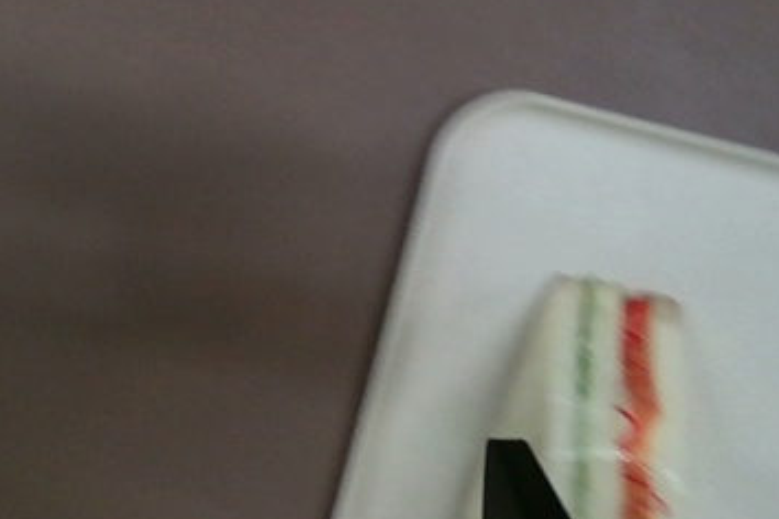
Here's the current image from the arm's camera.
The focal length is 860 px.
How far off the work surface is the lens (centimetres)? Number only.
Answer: 35.0
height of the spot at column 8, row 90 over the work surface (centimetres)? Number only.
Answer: 0.0
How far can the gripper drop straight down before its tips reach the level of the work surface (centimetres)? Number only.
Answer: 19.2
